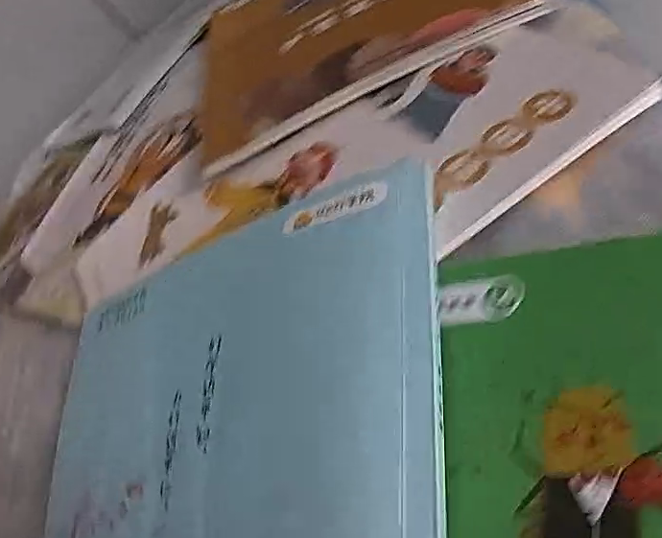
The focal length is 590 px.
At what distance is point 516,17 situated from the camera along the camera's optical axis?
220mm

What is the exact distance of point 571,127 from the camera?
0.170 m

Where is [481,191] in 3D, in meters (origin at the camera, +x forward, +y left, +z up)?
(0.172, -0.044, 0.024)

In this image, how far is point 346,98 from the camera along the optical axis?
0.783 ft

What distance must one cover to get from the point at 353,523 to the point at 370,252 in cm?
7.7

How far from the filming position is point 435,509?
0.382ft

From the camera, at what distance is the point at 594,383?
0.122 meters

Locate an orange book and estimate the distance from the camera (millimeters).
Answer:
[363,24], 274 millimeters

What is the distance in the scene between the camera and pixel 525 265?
14.9 cm

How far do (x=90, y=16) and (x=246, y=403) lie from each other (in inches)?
23.74

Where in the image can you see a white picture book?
[507, 129]

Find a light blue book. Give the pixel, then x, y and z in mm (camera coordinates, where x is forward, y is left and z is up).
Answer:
(267, 417), at (153, 17, -39)

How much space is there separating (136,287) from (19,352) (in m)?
0.133

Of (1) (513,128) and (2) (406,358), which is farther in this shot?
(1) (513,128)

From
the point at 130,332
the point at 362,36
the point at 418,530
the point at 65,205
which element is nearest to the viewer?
the point at 418,530

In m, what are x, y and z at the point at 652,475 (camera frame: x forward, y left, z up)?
(0.103, -0.067, -0.040)

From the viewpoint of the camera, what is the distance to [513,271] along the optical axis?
150 millimetres

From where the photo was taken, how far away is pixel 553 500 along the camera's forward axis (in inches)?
4.38

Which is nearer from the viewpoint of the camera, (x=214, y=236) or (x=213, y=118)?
(x=214, y=236)
